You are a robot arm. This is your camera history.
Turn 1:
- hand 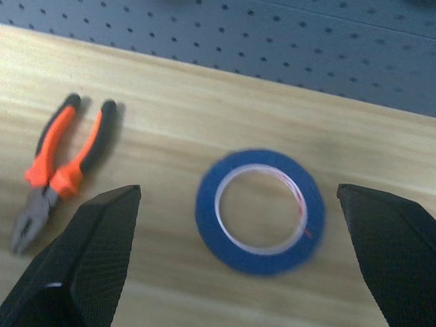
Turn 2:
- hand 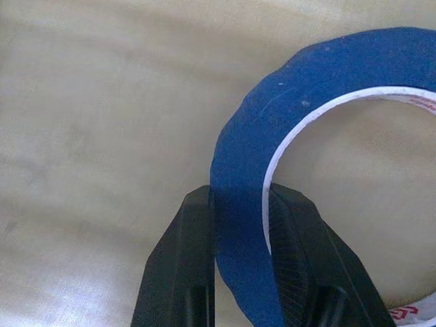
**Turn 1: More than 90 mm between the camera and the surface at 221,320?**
Yes.

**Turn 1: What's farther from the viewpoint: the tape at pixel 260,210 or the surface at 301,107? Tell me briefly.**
The surface at 301,107, it's more distant.

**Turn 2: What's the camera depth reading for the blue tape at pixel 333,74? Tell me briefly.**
The camera is 91 mm from the blue tape at pixel 333,74.

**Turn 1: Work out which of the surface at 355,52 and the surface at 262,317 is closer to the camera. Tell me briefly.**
The surface at 262,317, by the look of it.

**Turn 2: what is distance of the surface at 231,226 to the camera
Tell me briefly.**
I'd estimate 94 mm.

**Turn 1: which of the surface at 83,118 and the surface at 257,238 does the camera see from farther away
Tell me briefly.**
The surface at 83,118 is more distant.

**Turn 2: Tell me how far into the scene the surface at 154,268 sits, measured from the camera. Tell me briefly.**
It's about 65 mm away.

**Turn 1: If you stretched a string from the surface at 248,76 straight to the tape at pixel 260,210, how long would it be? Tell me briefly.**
Around 155 mm, point to point.

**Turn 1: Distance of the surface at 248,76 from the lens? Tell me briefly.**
Depth: 328 mm.

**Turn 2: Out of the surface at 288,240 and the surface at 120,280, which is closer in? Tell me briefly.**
I'd say the surface at 288,240.

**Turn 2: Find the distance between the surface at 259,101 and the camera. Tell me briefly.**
About 94 mm from the camera.

